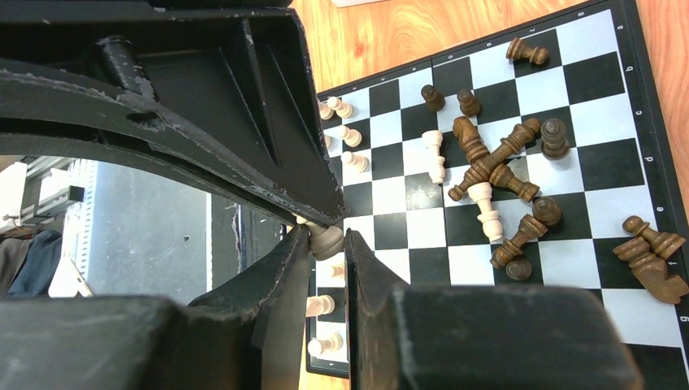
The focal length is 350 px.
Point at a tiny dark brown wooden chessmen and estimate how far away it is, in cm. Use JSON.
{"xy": [520, 52], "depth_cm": 26.0}
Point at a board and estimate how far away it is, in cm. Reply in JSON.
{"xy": [589, 88], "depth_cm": 24.1}
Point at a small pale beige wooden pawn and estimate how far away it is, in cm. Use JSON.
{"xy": [355, 162], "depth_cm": 31.6}
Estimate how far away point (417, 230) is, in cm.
29.1
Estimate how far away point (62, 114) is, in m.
0.083
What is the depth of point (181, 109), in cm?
10.4
